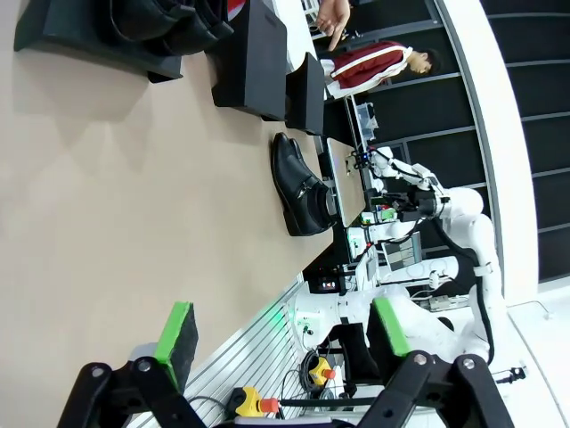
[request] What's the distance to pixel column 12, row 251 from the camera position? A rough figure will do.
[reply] about 210 millimetres
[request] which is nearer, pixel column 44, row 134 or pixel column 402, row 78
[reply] pixel column 44, row 134
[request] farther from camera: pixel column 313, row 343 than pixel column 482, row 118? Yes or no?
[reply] no
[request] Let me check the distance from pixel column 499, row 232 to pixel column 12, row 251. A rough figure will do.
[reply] about 4937 millimetres
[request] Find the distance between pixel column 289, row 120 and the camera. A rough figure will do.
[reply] about 941 millimetres
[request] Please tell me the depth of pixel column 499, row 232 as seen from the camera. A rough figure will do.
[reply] about 3891 millimetres
